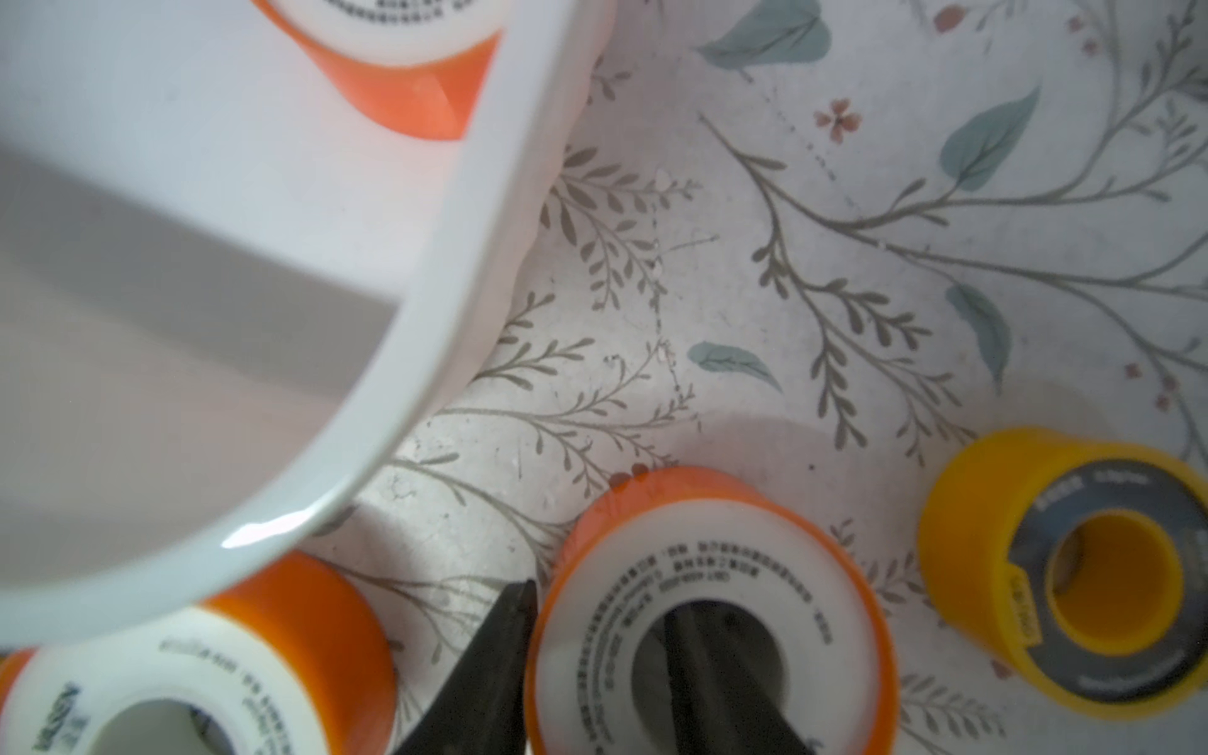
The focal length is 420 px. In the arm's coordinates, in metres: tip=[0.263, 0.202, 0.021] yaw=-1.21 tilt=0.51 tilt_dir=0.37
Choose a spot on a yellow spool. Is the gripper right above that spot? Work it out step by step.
Yellow spool: at (1063, 528)
Spot straight below the gripper: (601, 610)
Error right in the picture ≈ 0.098 m
Error up in the picture ≈ 0.020 m
Picture right, in the arm's axes = (cos(yaw), sin(yaw)) = (cos(-1.21), sin(-1.21)) = (0.353, -0.936)
Picture up, in the arm's axes = (-sin(yaw), cos(yaw)) = (0.936, 0.353)
Move = error right * picture right + error up * picture up = 0.098 * (0.353, -0.936) + 0.020 * (0.936, 0.353) = (0.053, -0.085) m
Goal = tip + move = (0.263, 0.202) + (0.053, -0.085) = (0.316, 0.117) m
Length of the move = sqrt(0.053^2 + (-0.085)^2) = 0.100 m
Lined up (within 0.02 m)? 0.100 >= 0.02, so no
